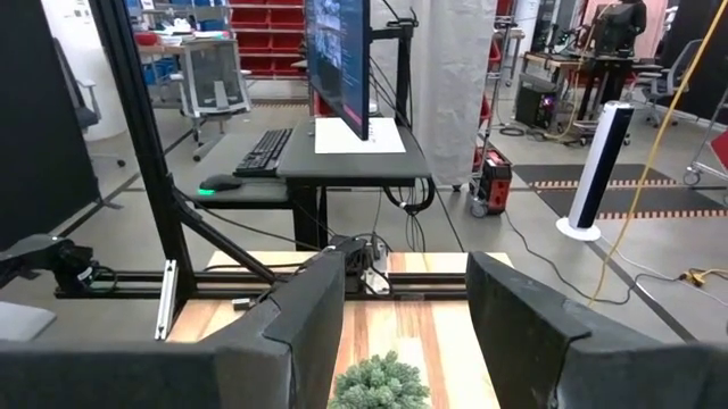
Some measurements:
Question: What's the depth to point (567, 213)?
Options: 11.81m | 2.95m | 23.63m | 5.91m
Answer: 2.95m

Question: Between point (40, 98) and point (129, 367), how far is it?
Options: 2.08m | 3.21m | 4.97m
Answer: 3.21m

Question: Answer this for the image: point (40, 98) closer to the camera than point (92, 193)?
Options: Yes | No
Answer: Yes

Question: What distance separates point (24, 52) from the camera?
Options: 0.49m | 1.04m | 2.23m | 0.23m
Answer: 2.23m

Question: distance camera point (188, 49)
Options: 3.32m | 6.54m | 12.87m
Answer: 3.32m

